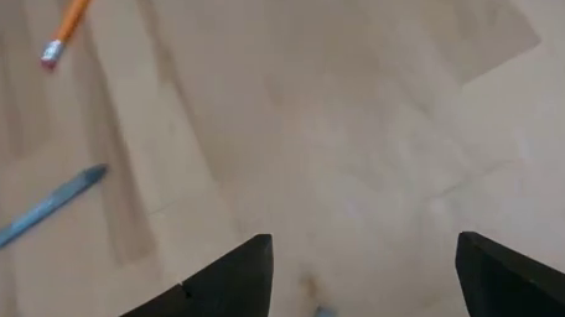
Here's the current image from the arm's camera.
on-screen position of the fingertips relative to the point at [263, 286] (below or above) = above
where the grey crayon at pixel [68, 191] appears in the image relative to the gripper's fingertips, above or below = above
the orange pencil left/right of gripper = left
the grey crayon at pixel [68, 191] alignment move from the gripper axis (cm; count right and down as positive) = (-17, 4)
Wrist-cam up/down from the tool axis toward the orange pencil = up
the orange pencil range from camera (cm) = 28
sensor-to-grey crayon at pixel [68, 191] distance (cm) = 24
